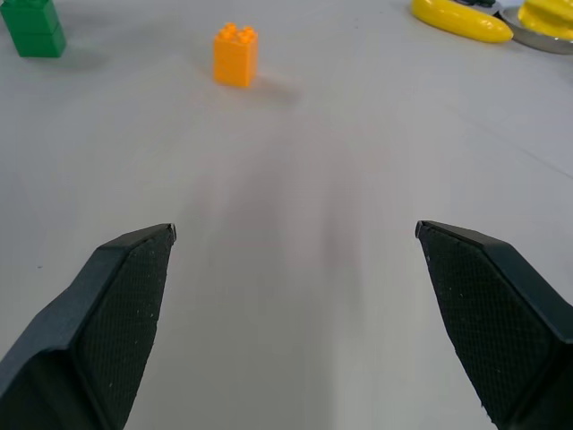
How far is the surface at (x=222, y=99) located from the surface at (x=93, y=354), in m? 0.262 metres.
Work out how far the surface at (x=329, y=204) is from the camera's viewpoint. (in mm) 226 millimetres.
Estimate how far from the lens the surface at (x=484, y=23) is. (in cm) 47.2 centimetres.
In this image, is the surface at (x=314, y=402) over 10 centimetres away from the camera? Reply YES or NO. YES.
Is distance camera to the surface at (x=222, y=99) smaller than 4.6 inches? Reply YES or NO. NO.
